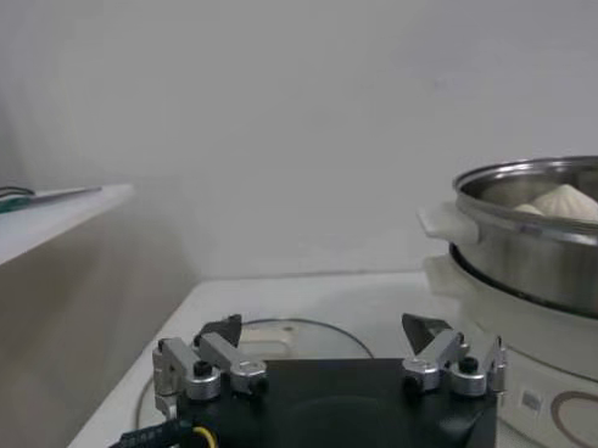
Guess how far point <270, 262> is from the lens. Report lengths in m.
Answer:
0.768 meters
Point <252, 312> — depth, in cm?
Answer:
64.9 centimeters
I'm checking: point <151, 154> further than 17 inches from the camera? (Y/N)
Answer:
Y
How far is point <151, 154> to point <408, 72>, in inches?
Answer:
18.3 inches
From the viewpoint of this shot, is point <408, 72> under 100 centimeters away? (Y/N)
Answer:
Y
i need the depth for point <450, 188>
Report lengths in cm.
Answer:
69.3 centimeters
